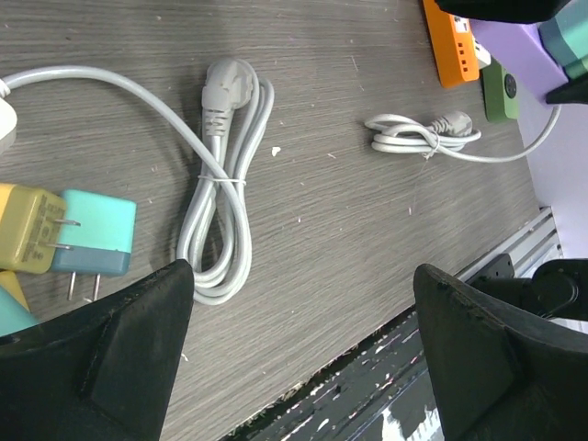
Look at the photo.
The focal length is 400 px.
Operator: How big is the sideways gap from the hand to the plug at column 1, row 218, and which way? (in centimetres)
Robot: 14.2 centimeters to the left
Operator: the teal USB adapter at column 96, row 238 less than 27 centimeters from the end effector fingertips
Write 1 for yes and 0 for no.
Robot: 1
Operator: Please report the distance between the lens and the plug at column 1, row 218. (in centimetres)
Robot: 18.5 centimeters
